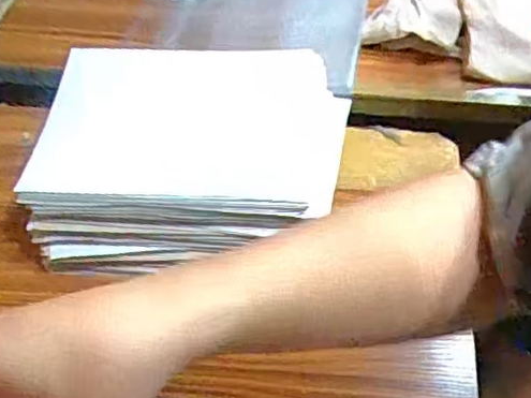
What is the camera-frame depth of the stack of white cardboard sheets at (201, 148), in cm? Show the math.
Edges: (19, 175), (338, 175)
Physical span across the view ≈ 32.6 cm
Span in pixels = 338 - 19 = 319 px
Focal length ≈ 650 px
Distance from the camera = focal length × physical span / span in pixels = 650 × 32.6 / 319 = 66.4 cm
